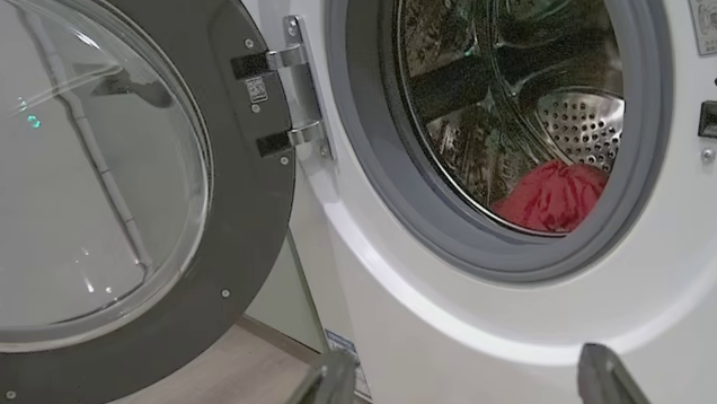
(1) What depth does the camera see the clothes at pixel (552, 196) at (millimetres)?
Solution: Around 602 mm
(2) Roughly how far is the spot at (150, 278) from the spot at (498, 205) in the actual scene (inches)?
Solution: Around 14.9 in
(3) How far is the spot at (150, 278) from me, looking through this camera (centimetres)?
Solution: Around 53.8 cm
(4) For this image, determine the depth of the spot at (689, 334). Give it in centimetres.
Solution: Around 35.0 cm
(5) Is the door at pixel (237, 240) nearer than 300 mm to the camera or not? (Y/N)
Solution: N
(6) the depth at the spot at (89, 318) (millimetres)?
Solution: Around 526 mm
